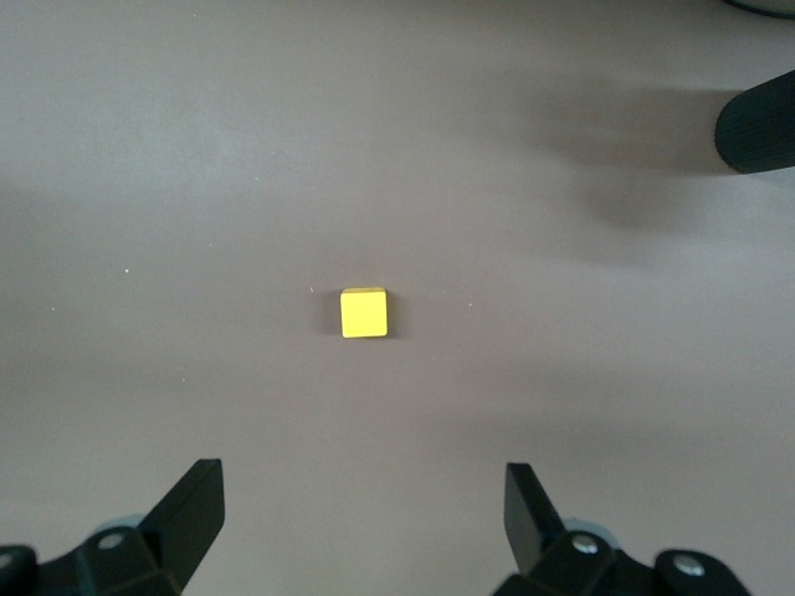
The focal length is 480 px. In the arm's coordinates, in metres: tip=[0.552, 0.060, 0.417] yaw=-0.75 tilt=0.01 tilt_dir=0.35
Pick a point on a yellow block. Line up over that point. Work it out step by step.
Yellow block: at (364, 314)
Going straight down, the gripper lands at: (385, 319)
Gap right in the image ≈ -0.022 m
Gap up in the image ≈ 0.006 m
Image right, in the arm's axes = (cos(yaw), sin(yaw)) = (cos(-0.75), sin(-0.75)) = (0.732, -0.682)
Image up, in the arm's axes = (-sin(yaw), cos(yaw)) = (0.682, 0.732)
Move = gap right · image right + gap up · image up = -0.022 · (0.732, -0.682) + 0.006 · (0.682, 0.732) = (-0.012, 0.019) m
Target = tip + move = (0.552, 0.060) + (-0.012, 0.019) = (0.540, 0.079) m
Distance to move = √((-0.012)² + 0.019²) = 0.022 m
Lined up before moving (within 0.02 m)? 0.022 ≥ 0.02, so no
